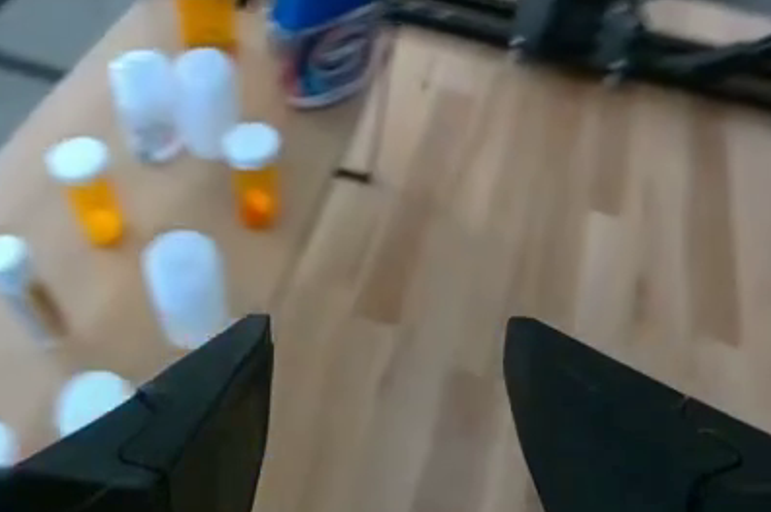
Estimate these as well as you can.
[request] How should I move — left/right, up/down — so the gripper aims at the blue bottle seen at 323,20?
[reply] 23 mm to the left and 50 mm up to line up with the blue bottle seen at 323,20.
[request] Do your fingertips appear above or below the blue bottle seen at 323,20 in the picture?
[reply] In the picture, the fingertips are below the blue bottle seen at 323,20.
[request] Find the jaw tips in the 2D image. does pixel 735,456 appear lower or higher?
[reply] In the 2D image, pixel 735,456 appears lower than the jaw tips.
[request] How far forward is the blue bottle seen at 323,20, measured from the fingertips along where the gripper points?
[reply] I'd say 286 mm.
